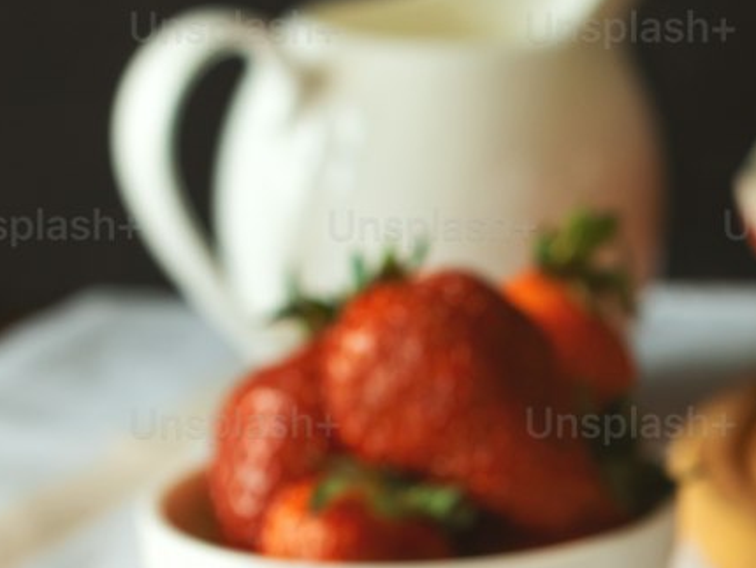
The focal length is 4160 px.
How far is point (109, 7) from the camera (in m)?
1.121
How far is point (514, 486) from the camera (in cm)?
70.9
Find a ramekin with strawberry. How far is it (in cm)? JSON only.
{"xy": [426, 549], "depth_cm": 71.2}
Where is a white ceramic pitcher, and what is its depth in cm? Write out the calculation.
Location: (401, 125)
Edge pixels: (127, 199), (633, 67)
Size in pixels = √((633 - 127)² + (199 - 67)²) = 523 px
Physical size ≈ 11.3 cm
Depth = focal length × physical size / size in pixels = 4160 × 11.3 / 523 = 89.9 cm
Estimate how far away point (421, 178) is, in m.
0.893
